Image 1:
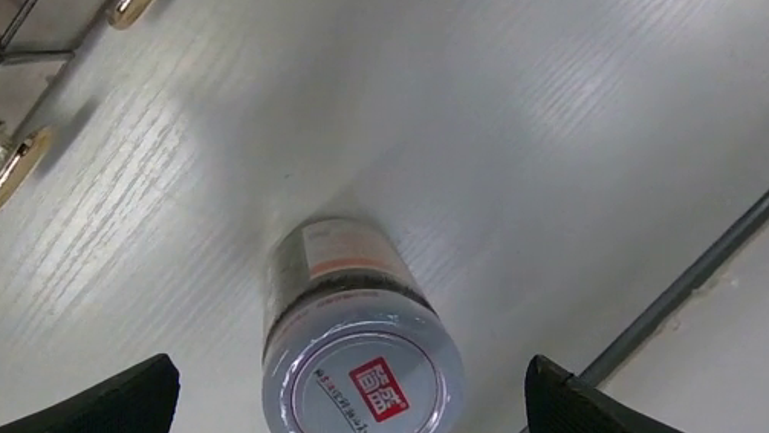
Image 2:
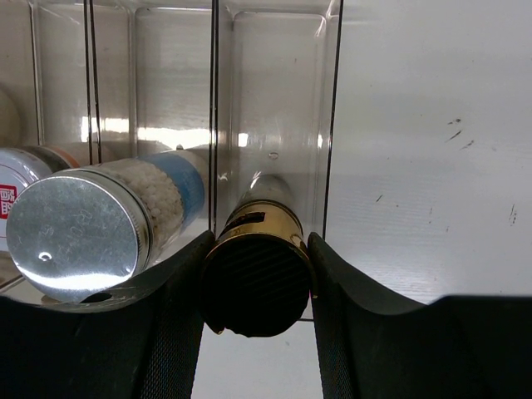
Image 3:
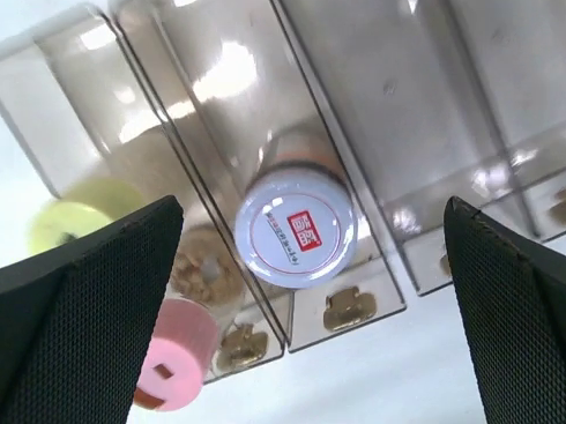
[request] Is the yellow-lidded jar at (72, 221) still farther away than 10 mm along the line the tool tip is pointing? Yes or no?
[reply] Yes.
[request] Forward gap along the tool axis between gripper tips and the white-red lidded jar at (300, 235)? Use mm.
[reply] 30 mm.
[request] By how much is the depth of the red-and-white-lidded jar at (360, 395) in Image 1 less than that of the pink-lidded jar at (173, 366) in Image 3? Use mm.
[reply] 54 mm.
